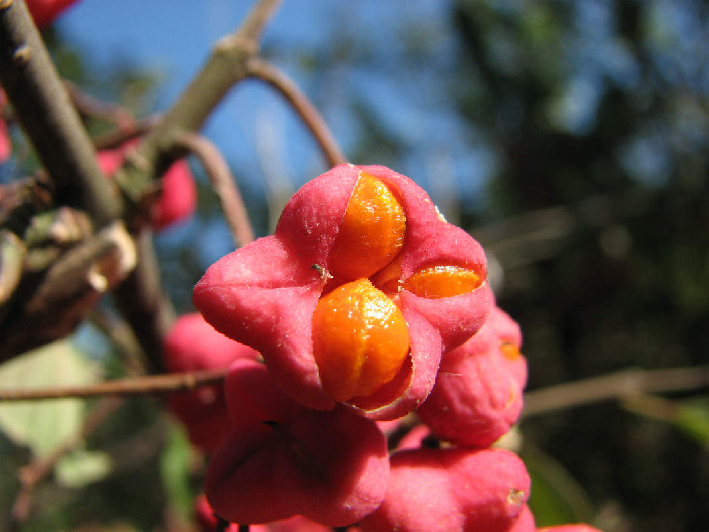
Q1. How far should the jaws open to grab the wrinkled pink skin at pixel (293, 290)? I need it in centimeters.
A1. 1.4 cm.

